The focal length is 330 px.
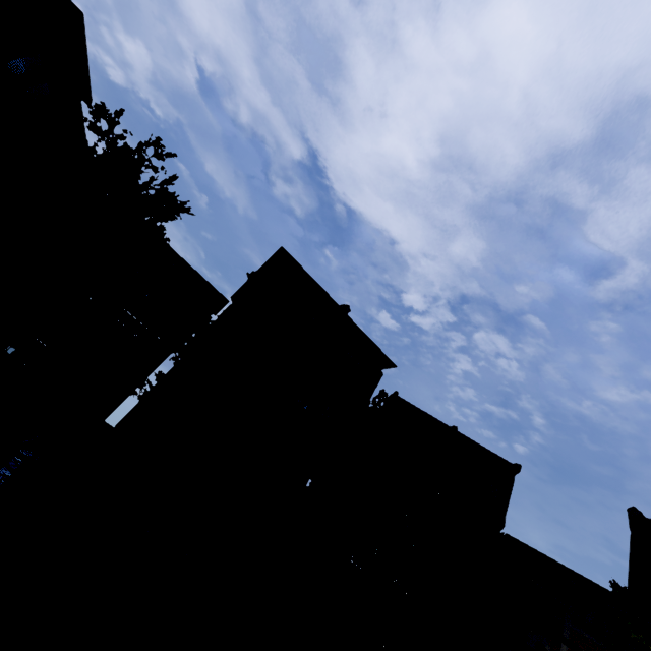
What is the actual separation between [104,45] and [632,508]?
374ft

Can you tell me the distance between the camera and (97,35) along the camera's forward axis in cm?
7138

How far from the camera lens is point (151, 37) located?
7538 cm

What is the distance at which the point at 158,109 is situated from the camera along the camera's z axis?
79.2 meters

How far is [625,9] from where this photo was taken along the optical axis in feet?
260

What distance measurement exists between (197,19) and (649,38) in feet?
360

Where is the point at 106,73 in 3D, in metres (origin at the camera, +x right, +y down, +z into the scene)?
(-49.62, -56.99, 73.69)

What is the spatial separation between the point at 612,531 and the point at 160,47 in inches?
6247

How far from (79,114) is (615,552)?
123 meters

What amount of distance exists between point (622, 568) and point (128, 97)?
159536 mm

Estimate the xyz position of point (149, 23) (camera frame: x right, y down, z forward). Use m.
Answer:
(-40.46, -69.14, 74.62)

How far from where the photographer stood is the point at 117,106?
249 ft

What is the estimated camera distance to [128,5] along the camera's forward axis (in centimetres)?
7212

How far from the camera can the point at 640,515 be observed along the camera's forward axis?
70.3 feet

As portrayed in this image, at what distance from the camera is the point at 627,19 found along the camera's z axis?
7975 cm

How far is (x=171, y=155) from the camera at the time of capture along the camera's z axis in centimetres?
1159

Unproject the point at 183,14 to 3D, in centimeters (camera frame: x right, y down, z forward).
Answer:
(-3327, -7285, 7631)

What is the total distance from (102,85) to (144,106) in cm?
868
